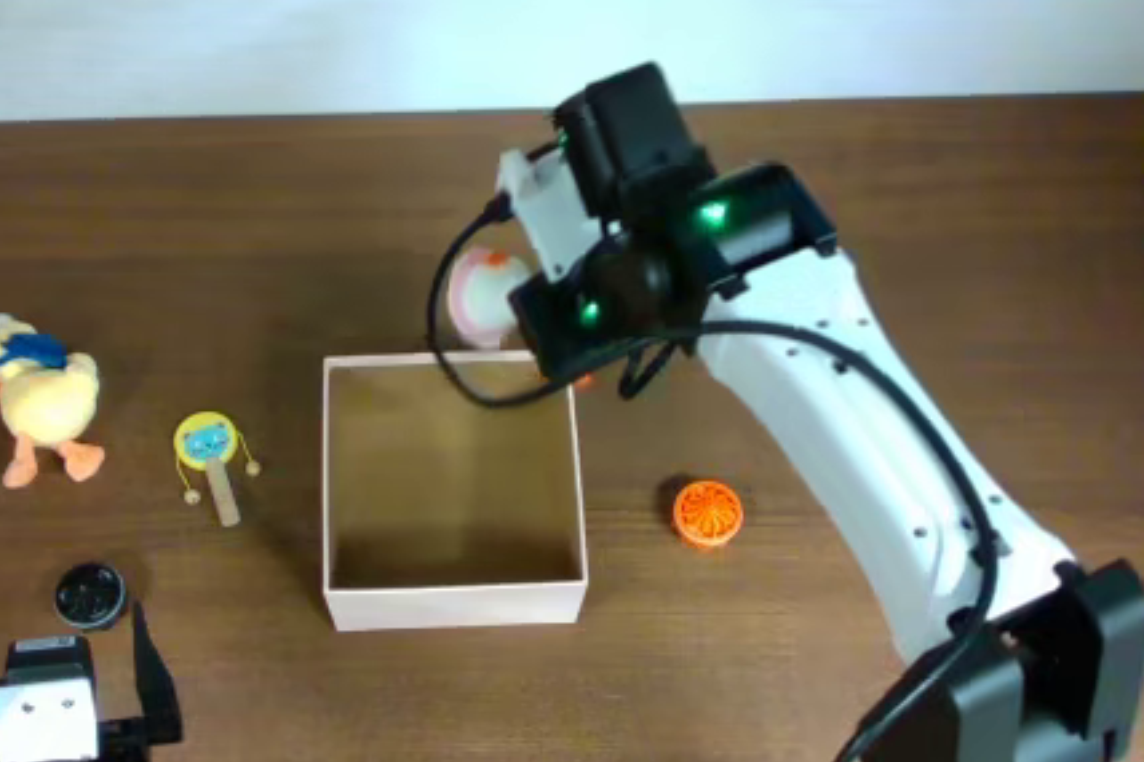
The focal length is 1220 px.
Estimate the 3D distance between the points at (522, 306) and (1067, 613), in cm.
33.9
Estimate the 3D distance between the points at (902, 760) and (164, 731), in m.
0.443
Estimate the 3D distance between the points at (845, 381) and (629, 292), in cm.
12.0
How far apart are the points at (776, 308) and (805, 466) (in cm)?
7.0
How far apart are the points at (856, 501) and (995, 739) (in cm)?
10.6
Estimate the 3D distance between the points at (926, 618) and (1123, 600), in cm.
7.1
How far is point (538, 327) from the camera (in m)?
0.714
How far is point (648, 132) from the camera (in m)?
0.604
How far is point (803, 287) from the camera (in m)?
0.531
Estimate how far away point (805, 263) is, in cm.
53.6
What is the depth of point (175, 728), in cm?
75.2
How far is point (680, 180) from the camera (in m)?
0.606
